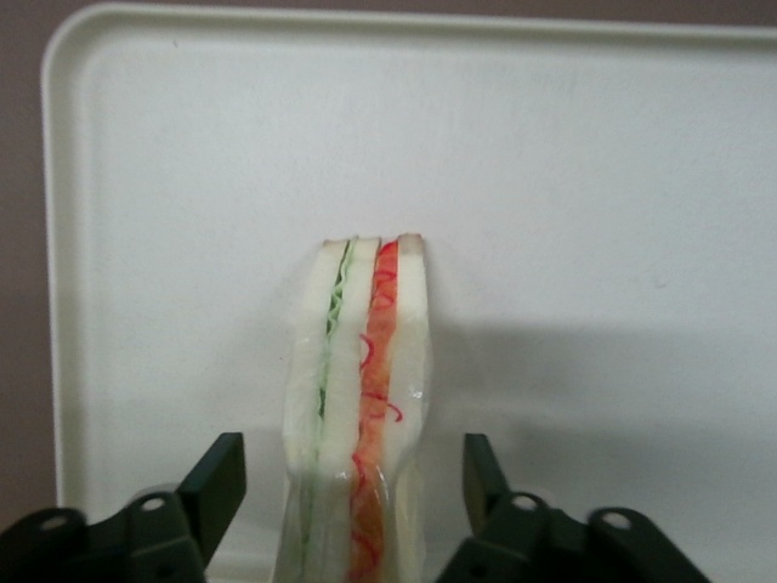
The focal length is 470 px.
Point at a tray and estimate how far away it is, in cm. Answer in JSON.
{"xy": [583, 182], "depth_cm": 21.0}
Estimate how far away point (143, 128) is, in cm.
21.4
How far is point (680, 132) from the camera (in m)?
0.21
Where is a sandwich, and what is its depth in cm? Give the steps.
Pixel: (358, 413)
Endpoints: (283, 405), (426, 411)
Size in pixels = √((426 − 283)² + (411 − 405)²) = 143 px
Physical size ≈ 4.8 cm
Distance = focal length × physical size / size in pixels = 470 × 4.8 / 143 = 15.8 cm
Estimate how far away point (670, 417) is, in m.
0.22
